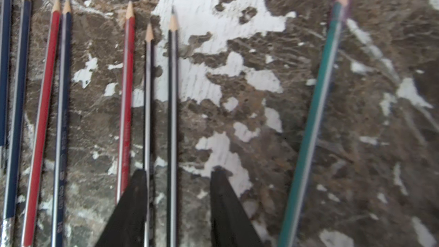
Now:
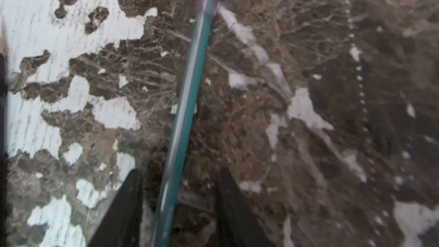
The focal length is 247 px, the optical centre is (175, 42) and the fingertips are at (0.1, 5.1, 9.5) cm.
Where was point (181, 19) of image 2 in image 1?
[313, 21]
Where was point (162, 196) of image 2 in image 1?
[305, 140]
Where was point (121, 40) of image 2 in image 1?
[267, 31]
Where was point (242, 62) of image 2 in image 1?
[362, 56]
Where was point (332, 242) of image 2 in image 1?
[431, 183]
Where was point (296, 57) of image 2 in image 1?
[404, 56]
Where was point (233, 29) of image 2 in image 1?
[354, 32]
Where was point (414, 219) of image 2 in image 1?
out of view
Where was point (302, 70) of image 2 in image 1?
[408, 66]
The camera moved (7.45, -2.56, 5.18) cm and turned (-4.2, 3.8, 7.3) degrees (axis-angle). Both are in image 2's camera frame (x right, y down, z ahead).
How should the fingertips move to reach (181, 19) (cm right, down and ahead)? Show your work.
In image 1: (313, 21)
Lens distortion: small
Without the rotation = (313, 21) rotated by (4.2, -3.8, -7.3) degrees = (289, -12)
Disparity in x = 289 - 181 = 108 px
Pixels from centre = 289 - 175 = 114 px
Depth = (focal length × move right - pixels from centre × move ahead) / disparity = (247 × 7.45 - 114 × 5.18) / 108 = (1840.15 - 590.52) / 108 = 1249.63 / 108 = 11.6 cm
Right of the camera = (x - centre x) × depth / focal length = (181 - 175) × 11.6 / 247 = 0.3 cm
Down from the camera = (y - centre y) × depth / focal length = (19 - 42) × 11.6 / 247 = -1.1 cm
From the fingertips = (right, down, depth) - fingertips = (0.3, -1.1, 11.6) - (0.1, 5.1, 9.5) = (0.2, -6.2, 2.1) cm
If I closed now, would that point be between the fingertips? no
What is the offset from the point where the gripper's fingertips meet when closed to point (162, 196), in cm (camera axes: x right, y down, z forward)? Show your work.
In image 1: (305, 140)
Lens distortion: small
Without the rotation = (305, 140) rotated by (4.2, -3.8, -7.3) degrees = (292, 102)
Disparity in x = 292 - 162 = 130 px
Pixels from centre = 292 - 175 = 117 px
Depth = (focal length × move right - pixels from centre × move ahead) / disparity = (247 × 7.45 - 117 × 5.18) / 130 = (1840.15 - 606.06) / 130 = 1234.09 / 130 = 9.5 cm
Right of the camera ≈ -0.5 cm
Down from the camera ≈ 5.5 cm
From the fingertips = (right, down, depth) - fingertips = (-0.5, 5.5, 9.5) - (0.1, 5.1, 9.5) = (-0.6, 0.4, 0.0) cm
If I closed now, would that point be between the fingertips? yes
